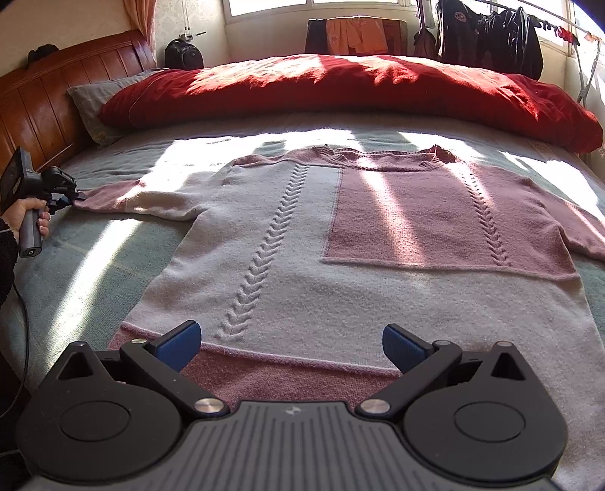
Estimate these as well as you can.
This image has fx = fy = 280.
Query: How much distance separates the camera from the spot at pixel column 151, row 274?
A. 48 inches
B. 23 inches
C. 11 inches
Result: C. 11 inches
Query: Tell me the distance from the viewpoint to the spot at pixel column 429, row 53.
A. 15 inches
B. 28 inches
C. 51 inches
Result: C. 51 inches
Query: How far is the spot at pixel column 424, row 223 from where the picture was taken?
A. 5 inches
B. 22 inches
C. 10 inches
Result: C. 10 inches
